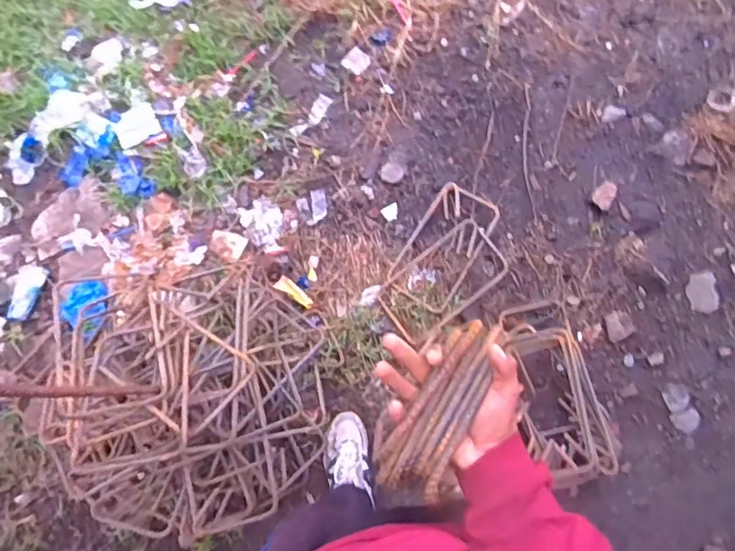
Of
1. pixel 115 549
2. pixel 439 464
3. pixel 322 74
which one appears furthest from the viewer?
pixel 322 74

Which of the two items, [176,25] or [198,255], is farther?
[176,25]

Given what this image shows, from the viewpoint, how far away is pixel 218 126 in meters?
1.600

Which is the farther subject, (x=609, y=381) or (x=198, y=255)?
(x=198, y=255)

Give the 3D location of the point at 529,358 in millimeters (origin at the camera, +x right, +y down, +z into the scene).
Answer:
(429, 217, 1412)

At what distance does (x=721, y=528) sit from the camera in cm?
123.6

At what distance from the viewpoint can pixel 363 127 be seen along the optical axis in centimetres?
155.3

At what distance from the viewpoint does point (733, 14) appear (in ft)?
5.058

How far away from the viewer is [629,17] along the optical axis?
5.160 ft

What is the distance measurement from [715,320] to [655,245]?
0.809ft

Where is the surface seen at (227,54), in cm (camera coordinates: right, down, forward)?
(-39.5, -64.5, 167.1)

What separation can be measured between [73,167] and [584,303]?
1451mm

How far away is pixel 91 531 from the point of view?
4.715ft

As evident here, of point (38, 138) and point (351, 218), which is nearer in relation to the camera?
point (351, 218)

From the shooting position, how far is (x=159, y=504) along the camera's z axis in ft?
4.448

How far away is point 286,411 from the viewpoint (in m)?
1.388

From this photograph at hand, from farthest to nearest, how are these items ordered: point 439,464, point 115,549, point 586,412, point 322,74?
point 322,74 > point 115,549 > point 586,412 > point 439,464

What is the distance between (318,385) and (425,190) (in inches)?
22.90

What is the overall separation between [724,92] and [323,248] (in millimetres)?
1207

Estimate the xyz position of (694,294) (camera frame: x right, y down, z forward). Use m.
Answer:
(0.853, 0.049, 1.344)

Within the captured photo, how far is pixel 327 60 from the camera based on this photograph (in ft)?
5.390

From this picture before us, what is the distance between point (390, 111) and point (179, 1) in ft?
2.387

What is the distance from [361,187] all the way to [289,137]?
0.262 metres
